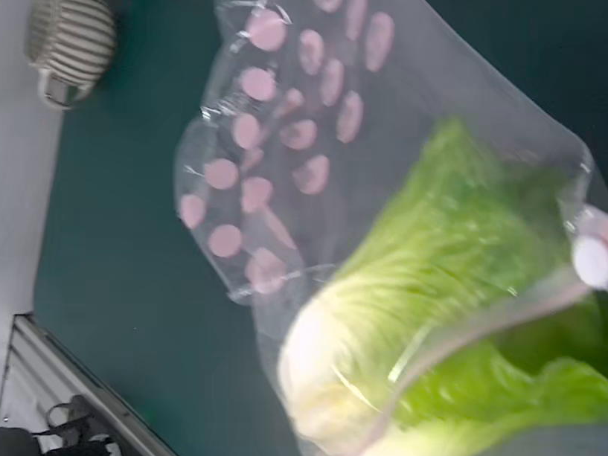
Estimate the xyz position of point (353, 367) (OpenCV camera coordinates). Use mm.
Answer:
(21, 58, 226)

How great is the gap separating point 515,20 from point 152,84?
0.356m

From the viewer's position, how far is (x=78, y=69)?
53.7 centimetres

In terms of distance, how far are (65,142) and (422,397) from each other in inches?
22.96

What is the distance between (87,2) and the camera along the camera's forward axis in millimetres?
530

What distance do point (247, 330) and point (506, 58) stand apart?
0.250m

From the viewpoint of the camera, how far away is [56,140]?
67.5 centimetres

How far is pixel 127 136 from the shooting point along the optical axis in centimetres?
53.8

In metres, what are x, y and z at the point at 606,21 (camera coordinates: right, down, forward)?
(0.149, -0.096, 0.275)

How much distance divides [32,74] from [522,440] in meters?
0.665

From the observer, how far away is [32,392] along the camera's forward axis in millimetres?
619

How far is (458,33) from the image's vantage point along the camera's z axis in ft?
1.052

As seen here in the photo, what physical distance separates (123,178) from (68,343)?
206mm

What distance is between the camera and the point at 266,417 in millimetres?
379

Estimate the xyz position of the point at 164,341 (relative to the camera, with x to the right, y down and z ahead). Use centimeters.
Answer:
(-13.4, 10.2, 46.4)

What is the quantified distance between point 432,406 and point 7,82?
2.114 ft

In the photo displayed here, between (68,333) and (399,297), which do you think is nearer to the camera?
(399,297)

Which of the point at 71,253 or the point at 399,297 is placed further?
the point at 71,253

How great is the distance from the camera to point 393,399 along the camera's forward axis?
0.684 ft

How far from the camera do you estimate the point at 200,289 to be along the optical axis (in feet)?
1.445
